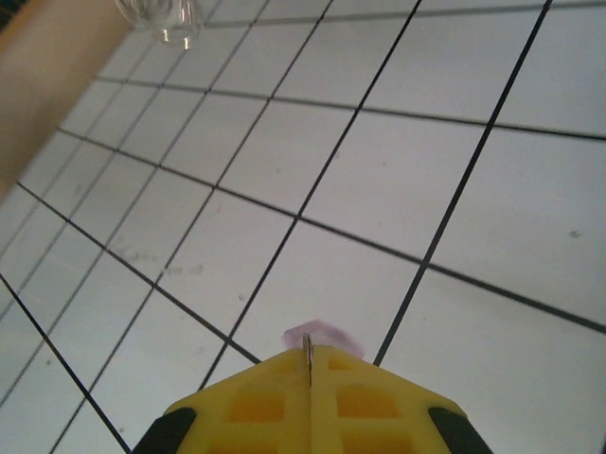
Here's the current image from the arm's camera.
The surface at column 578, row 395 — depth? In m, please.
0.160
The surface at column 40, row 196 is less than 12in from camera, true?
No.
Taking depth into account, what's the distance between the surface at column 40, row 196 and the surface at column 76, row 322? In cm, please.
25.0
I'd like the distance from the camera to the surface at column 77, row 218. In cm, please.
42.8
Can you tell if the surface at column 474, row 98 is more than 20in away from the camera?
No.
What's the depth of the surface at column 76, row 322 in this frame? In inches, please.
13.6
